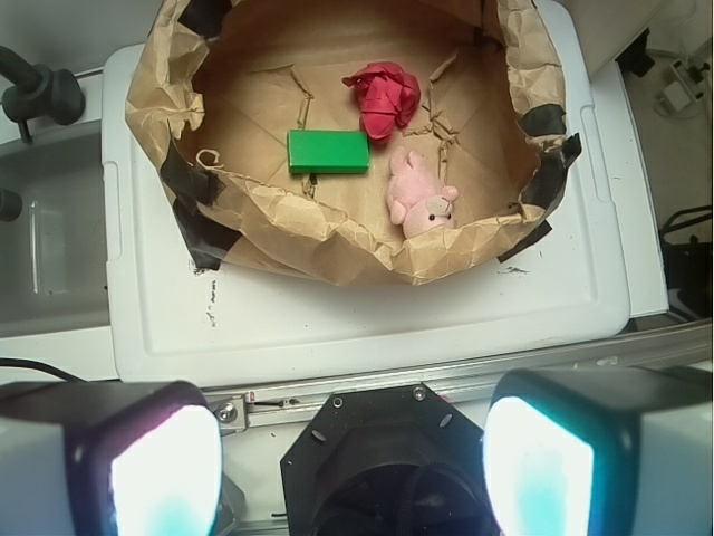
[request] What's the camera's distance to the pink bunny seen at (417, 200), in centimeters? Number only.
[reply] 27.3
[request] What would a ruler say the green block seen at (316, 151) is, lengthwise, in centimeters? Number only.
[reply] 6.4
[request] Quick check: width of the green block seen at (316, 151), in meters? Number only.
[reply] 0.034
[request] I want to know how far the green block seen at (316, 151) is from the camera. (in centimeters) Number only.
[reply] 29.1
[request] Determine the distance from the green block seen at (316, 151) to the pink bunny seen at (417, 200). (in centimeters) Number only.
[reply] 8.9
